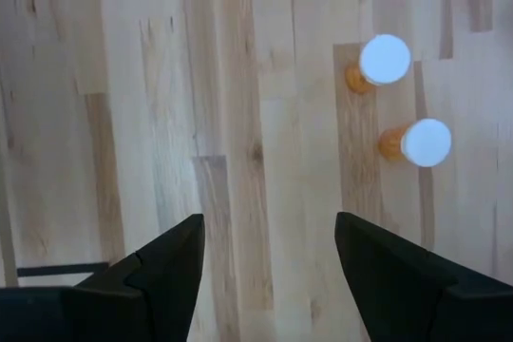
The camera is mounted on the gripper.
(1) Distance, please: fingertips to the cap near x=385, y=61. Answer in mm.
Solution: I'd put it at 248mm.
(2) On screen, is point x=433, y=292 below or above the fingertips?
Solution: Point x=433, y=292 appears below the fingertips in the shot.
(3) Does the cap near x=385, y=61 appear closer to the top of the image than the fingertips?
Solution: Yes.
